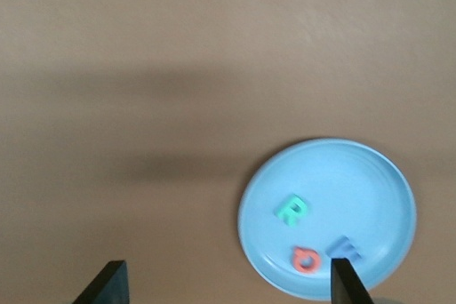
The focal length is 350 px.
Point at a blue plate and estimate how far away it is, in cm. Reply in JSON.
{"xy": [328, 199], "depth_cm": 39.8}
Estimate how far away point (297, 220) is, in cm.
40.4
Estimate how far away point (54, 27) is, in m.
0.354
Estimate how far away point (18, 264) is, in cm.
42.4
